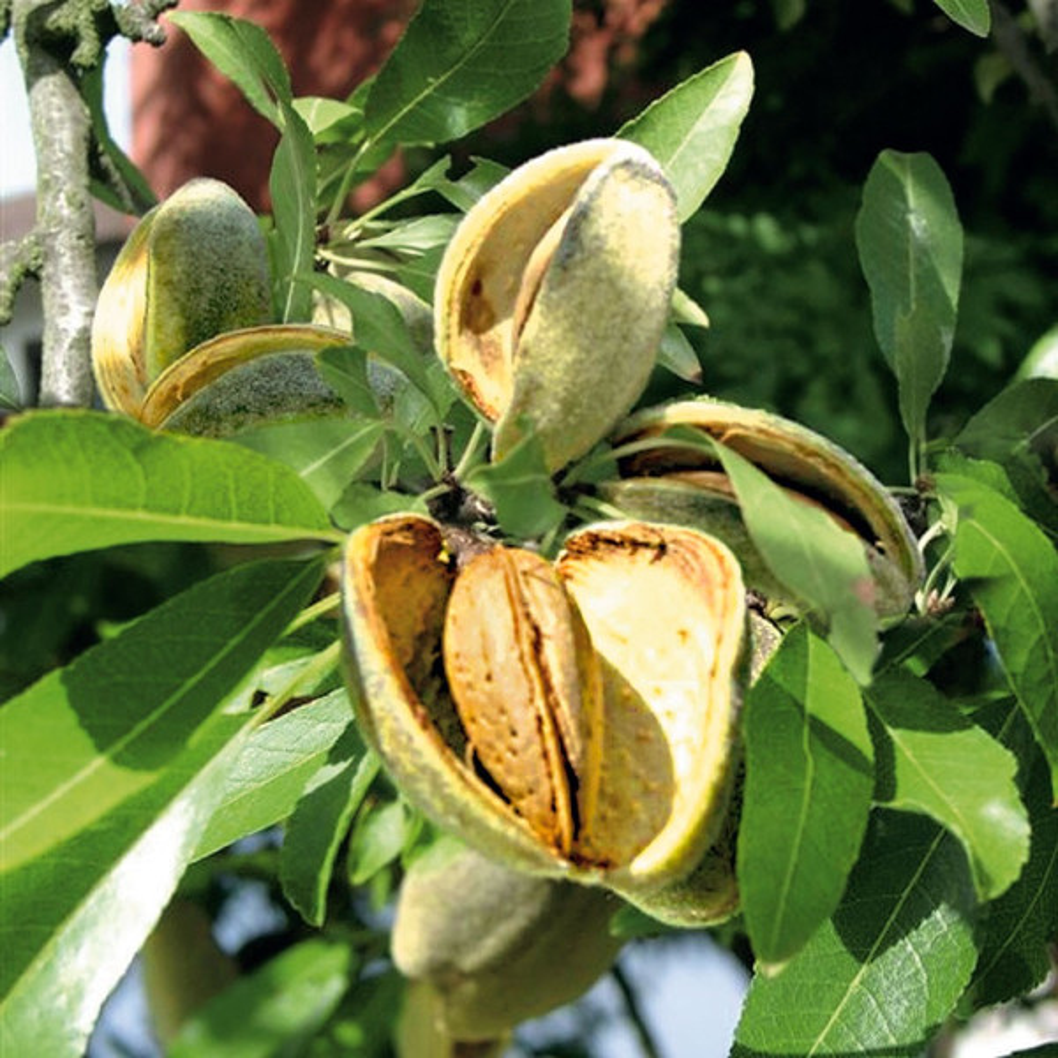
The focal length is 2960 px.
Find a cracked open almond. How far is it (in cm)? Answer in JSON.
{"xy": [556, 695], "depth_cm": 33.6}
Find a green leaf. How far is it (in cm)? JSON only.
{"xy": [799, 794], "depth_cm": 34.4}
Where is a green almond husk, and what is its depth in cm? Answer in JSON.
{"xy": [559, 295], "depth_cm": 35.5}
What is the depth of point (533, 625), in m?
0.339
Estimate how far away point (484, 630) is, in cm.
33.9
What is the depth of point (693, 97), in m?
0.427
